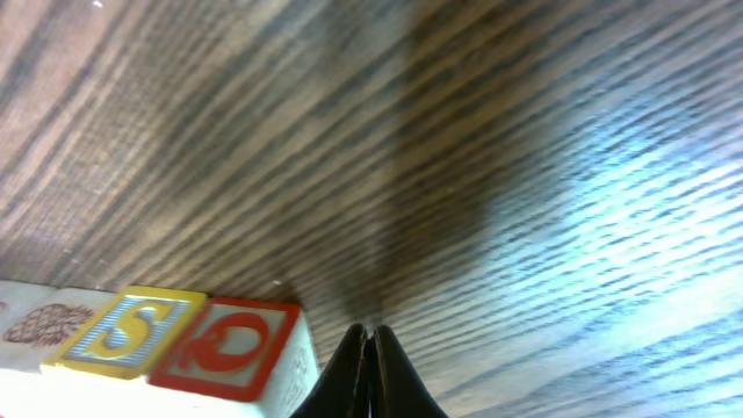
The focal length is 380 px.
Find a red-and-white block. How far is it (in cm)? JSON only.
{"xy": [238, 360], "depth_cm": 9.0}
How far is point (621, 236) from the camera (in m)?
0.075
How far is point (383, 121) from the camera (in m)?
0.074
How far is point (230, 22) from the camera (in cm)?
7.0
